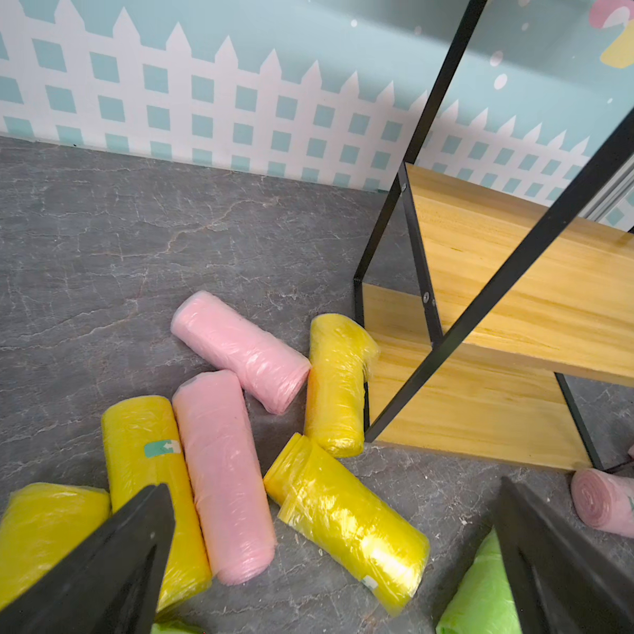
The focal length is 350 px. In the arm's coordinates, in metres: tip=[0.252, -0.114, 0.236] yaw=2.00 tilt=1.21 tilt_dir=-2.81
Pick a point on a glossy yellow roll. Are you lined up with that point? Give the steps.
Glossy yellow roll: pixel (139, 421)
Going straight down, the gripper lands at: (247, 595)
Offset right in the picture ≈ -0.100 m
Offset up in the picture ≈ 0.093 m
Picture right, in the arm's axes = (cos(yaw), sin(yaw)) = (cos(2.00), sin(2.00)) = (-0.416, 0.909)
Picture up, in the arm's axes = (-sin(yaw), cos(yaw)) = (-0.909, -0.416)
Move = offset right × picture right + offset up × picture up = -0.100 × (-0.416, 0.909) + 0.093 × (-0.909, -0.416) = (-0.043, -0.130) m
New position = tip + move = (0.252, -0.114) + (-0.043, -0.130) = (0.209, -0.244) m
Distance to move = √((-0.043)² + (-0.130)²) = 0.137 m
Lined up (within 0.02 m)? 0.137 ≥ 0.02, so no
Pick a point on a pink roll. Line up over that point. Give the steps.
Pink roll: pixel (213, 328)
Going straight down, the gripper lands at: (247, 595)
Offset right in the picture ≈ -0.065 m
Offset up in the picture ≈ 0.185 m
Picture right, in the arm's axes = (cos(yaw), sin(yaw)) = (cos(2.00), sin(2.00)) = (-0.416, 0.909)
Picture up, in the arm's axes = (-sin(yaw), cos(yaw)) = (-0.909, -0.416)
Move = offset right × picture right + offset up × picture up = -0.065 × (-0.416, 0.909) + 0.185 × (-0.909, -0.416) = (-0.141, -0.136) m
New position = tip + move = (0.252, -0.114) + (-0.141, -0.136) = (0.111, -0.250) m
Distance to move = √((-0.141)² + (-0.136)²) = 0.196 m
Lined up to begin with (within 0.02 m)? 0.196 ≥ 0.02, so no
